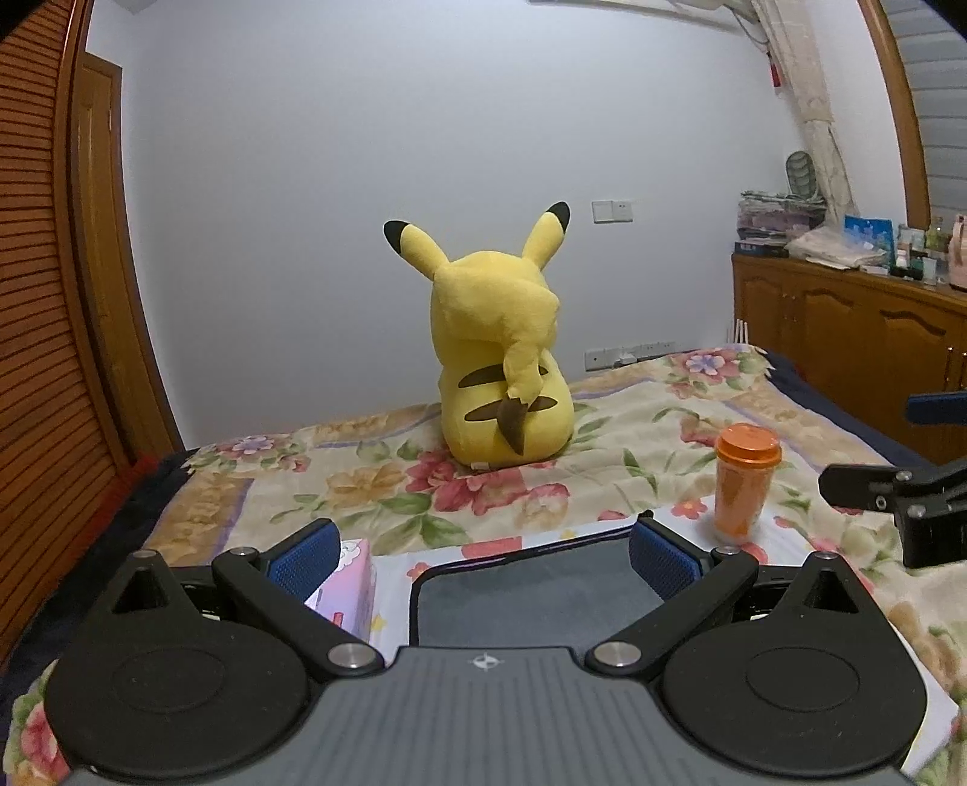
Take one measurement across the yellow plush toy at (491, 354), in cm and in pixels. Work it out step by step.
Actual size ≈ 35.9 cm
Edge pixels: (480, 252), (503, 465)
Size in the image = √((503 - 480)² + (465 - 252)²) = 214 px
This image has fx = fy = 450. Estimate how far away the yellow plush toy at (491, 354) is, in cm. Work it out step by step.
Distance = focal length · actual size / size in the image = 450 · 35.9 / 214 = 75.5 cm
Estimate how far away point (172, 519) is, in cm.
62.0
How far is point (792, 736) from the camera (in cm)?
3.5
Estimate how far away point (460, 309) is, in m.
0.67
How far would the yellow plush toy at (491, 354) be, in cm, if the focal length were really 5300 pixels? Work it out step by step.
Distance = focal length · actual size / size in the image = 5300 · 35.9 / 214 = 889.1 cm
